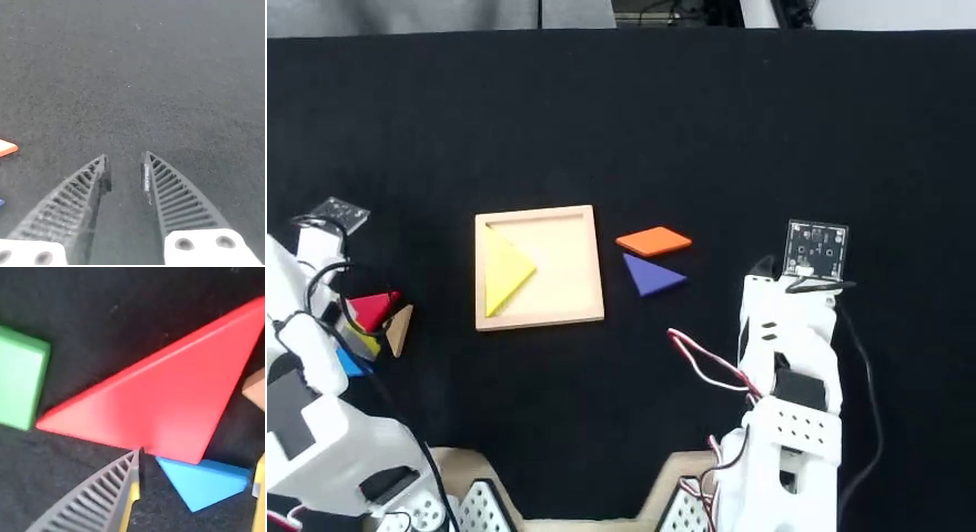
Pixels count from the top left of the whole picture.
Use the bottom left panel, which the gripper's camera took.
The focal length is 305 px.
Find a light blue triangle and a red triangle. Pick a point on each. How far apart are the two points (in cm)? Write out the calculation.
Light blue triangle: at (203, 483), depth ~ 13.3 cm
Red triangle: at (163, 392), depth ~ 11.4 cm
Gap across the image ~ 4.2 cm
Depth gap = 13.3 - 11.4 = 1.9 cm
Distance = sqrt(gap across the image**2 + depth gap**2) = sqrt(4.2**2 + 1.9**2) = 4.6 cm
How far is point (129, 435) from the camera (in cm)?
12.3
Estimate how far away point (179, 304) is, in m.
0.109
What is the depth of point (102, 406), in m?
0.117
